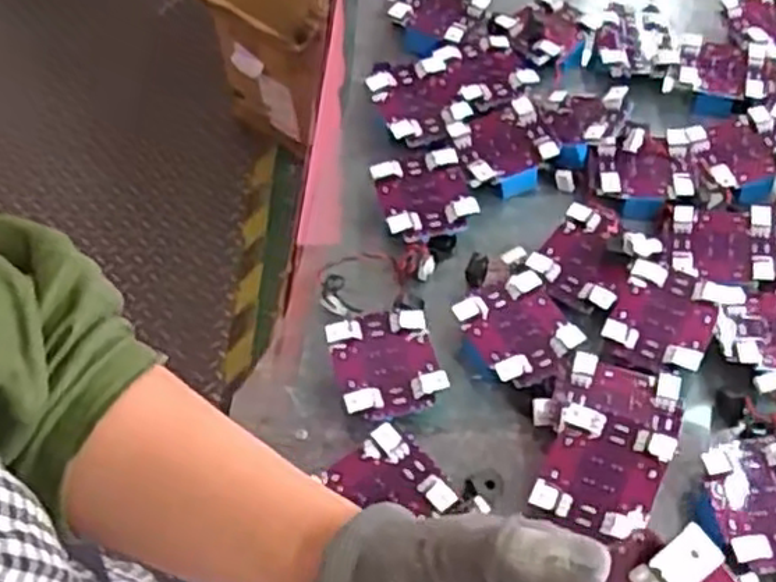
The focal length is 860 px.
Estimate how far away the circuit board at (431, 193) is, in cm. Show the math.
Edges: (378, 208), (470, 183)
True size: about 8.7 cm
Size in pixels = sqrt((470 - 378)^2 + (208 - 183)^2) = 95 px
Depth = focal length * true size / size in pixels = 860 * 8.7 / 95 = 78.8 cm
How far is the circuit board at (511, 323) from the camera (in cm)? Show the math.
Edges: (472, 292), (550, 388)
True size: about 10.4 cm
Size in pixels = sqrt((550 - 472)^2 + (388 - 292)^2) = 124 px
Depth = focal length * true size / size in pixels = 860 * 10.4 / 124 = 72.1 cm
